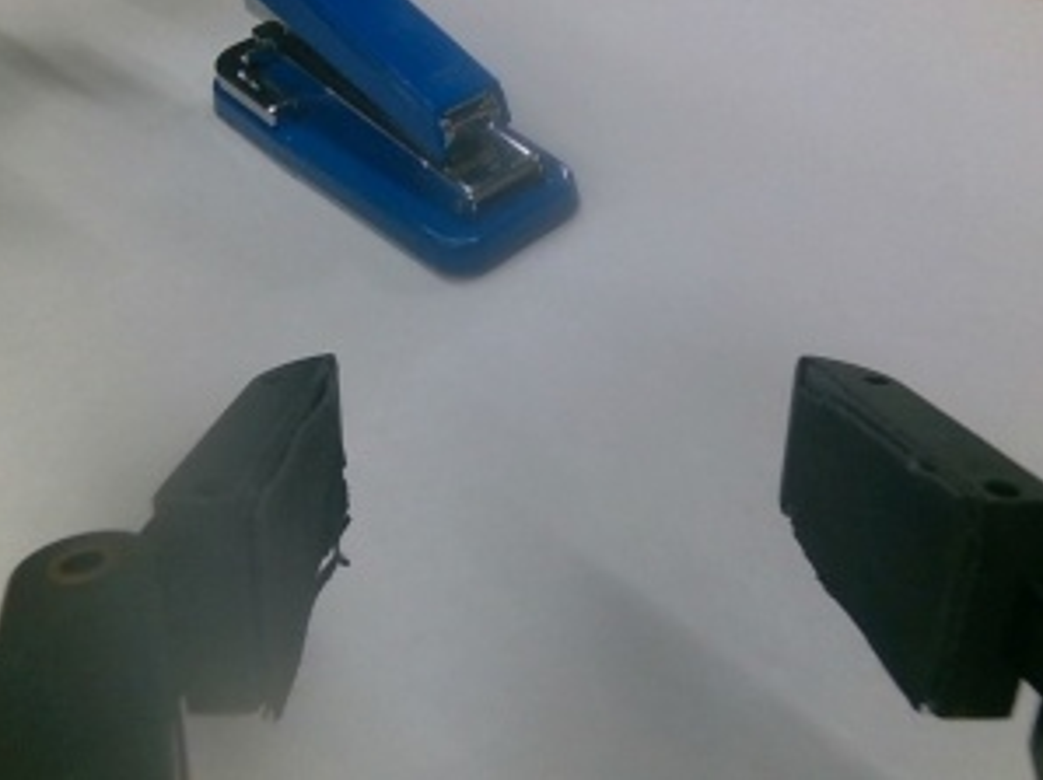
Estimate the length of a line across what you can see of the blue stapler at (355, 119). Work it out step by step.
True size ~ 5.9 cm
Opposite edges: (305, 177), (438, 28)
Size in the image = sqrt((438 - 305)**2 + (177 - 28)**2) = 200 px
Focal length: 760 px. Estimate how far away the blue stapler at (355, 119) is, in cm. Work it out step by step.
Depth = focal length * true size / size in the image = 760 * 5.9 / 200 = 22.4 cm
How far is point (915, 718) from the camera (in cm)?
12.7
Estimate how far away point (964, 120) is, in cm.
23.6
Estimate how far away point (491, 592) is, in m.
0.145
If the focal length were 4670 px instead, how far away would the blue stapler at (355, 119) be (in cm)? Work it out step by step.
Depth = focal length * true size / size in the image = 4670 * 5.9 / 200 = 137.8 cm
